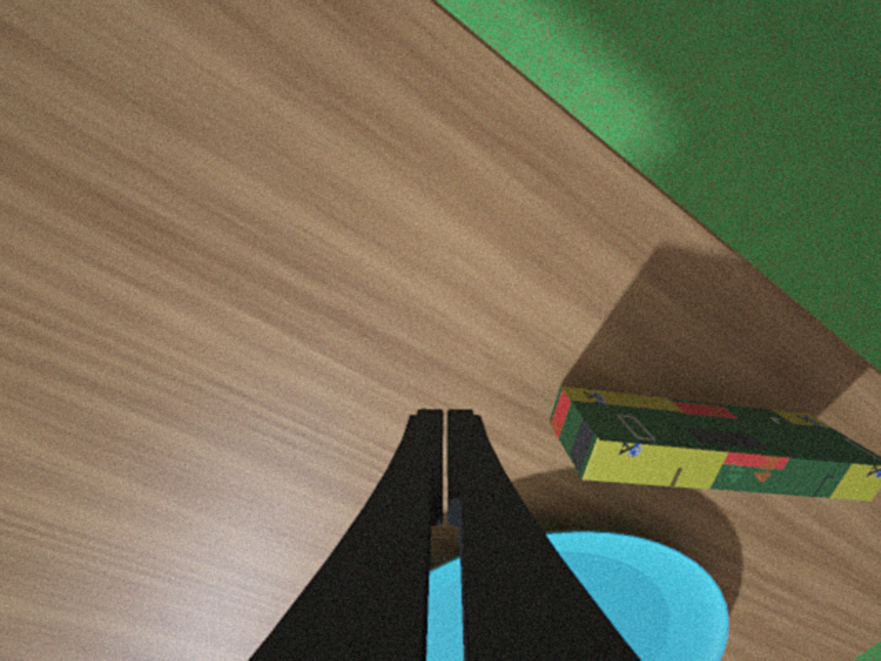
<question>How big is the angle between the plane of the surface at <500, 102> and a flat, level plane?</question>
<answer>about 0°</answer>
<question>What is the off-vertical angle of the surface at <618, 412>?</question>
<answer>about 0°</answer>
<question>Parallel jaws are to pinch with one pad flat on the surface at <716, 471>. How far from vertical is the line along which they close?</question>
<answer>about 0°</answer>
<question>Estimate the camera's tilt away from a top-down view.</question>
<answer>about 22°</answer>
